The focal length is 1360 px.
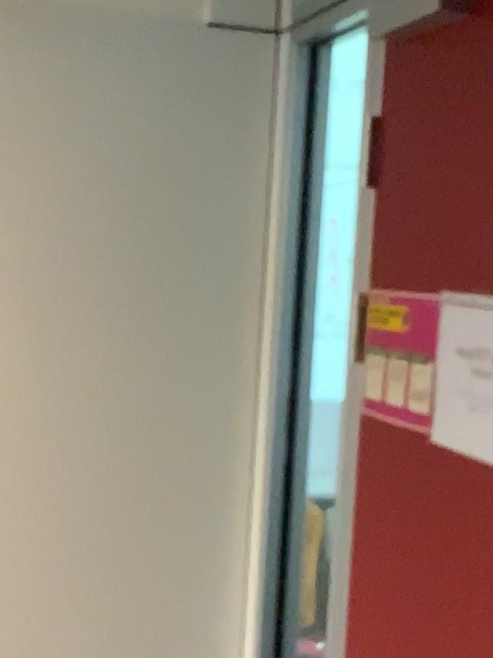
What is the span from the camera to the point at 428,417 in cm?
206

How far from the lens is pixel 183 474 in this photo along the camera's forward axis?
2882 mm

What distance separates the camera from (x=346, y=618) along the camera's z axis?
7.77 ft

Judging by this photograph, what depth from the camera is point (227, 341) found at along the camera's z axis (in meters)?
2.90

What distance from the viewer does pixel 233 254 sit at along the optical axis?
2.89 m

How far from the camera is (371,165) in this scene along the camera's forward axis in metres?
2.28

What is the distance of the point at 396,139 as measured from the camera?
220cm
